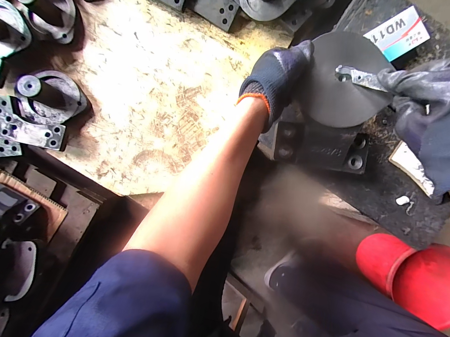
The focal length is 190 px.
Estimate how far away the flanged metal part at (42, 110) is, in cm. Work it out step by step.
Opposite edges: (16, 96), (86, 96)
True span ~ 15.8 cm
Span in the image = 86 - 16 = 70 px
Depth = focal length * true span / span in the image = 190 * 15.8 / 70 = 42.9 cm
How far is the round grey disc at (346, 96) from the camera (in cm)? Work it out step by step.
Opposite edges: (295, 96), (392, 96)
True span ~ 13.3 cm
Span in the image = 392 - 295 = 97 px
Depth = focal length * true span / span in the image = 190 * 13.3 / 97 = 26.1 cm
